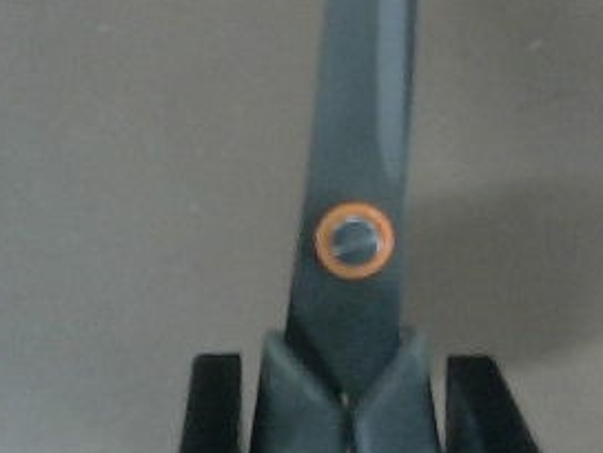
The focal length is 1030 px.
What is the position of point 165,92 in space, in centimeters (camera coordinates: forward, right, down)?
(18.0, -2.4, -2.4)

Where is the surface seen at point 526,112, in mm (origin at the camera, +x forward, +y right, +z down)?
(182, 40, -20)

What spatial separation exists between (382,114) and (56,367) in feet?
0.280

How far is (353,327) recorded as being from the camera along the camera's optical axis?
15.3 cm

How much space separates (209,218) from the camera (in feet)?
0.615

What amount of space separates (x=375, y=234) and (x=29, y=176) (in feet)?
0.226

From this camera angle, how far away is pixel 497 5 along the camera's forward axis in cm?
17.6

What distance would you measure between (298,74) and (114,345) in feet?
0.204

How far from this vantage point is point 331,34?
0.153 m

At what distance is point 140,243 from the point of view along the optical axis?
18.9cm

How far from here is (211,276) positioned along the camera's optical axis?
191 millimetres

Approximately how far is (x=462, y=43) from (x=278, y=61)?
3.2cm

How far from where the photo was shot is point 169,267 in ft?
0.625

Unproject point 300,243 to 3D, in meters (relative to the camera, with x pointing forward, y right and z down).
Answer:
(0.153, 0.000, 0.002)

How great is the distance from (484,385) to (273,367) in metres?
0.030

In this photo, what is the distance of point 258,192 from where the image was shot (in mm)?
186

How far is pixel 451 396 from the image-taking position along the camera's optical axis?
0.510 feet

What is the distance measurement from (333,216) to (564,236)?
0.187 ft
